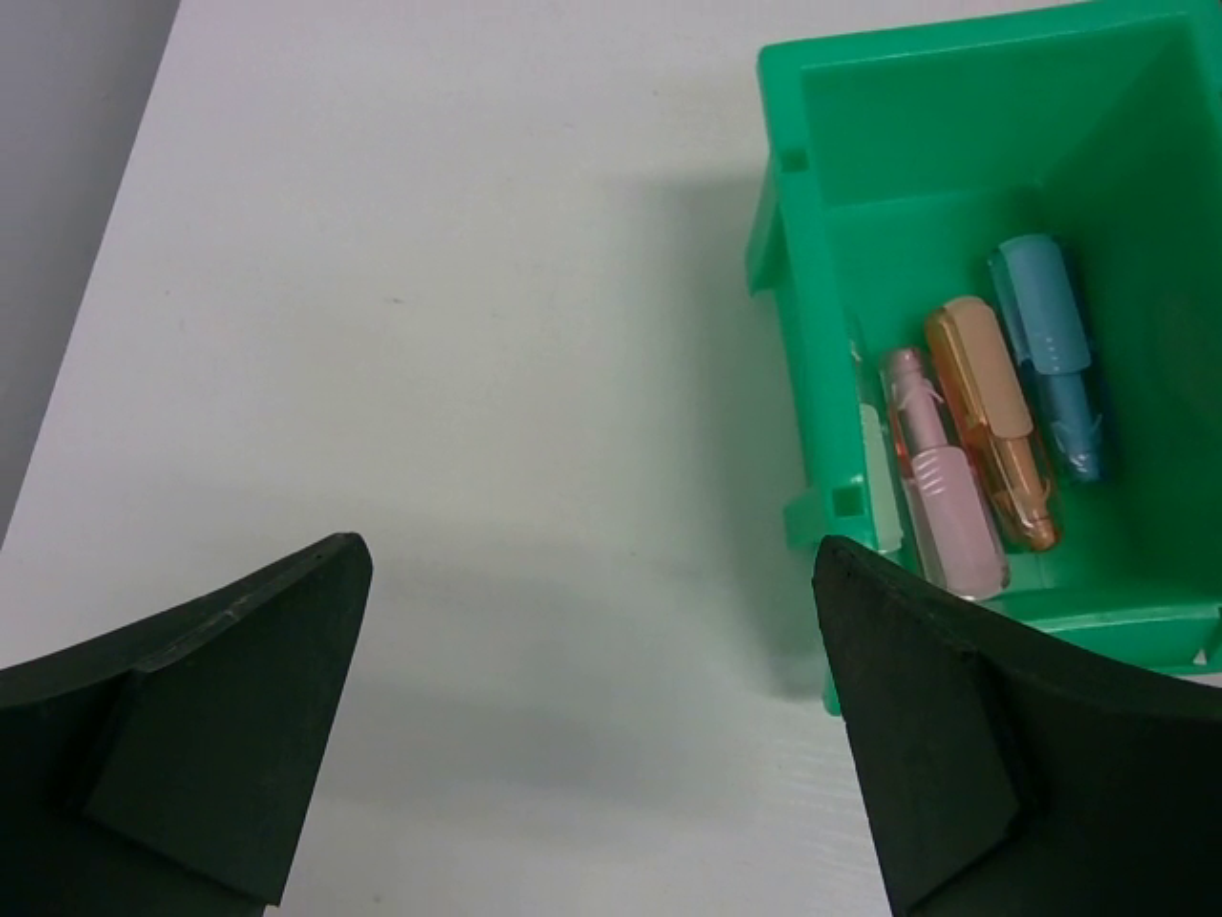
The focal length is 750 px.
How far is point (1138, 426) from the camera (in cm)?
22.6
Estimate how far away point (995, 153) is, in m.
0.24
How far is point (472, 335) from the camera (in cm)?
27.0
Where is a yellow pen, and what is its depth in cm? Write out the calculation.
Position in the image: (978, 377)
Edges: (950, 301), (1039, 551)
Size in pixels = sqrt((1039 - 950)**2 + (551 - 301)**2) = 265 px
Physical size ~ 8.5 cm
Depth = focal length * physical size / size in pixels = 750 * 8.5 / 265 = 24.1 cm
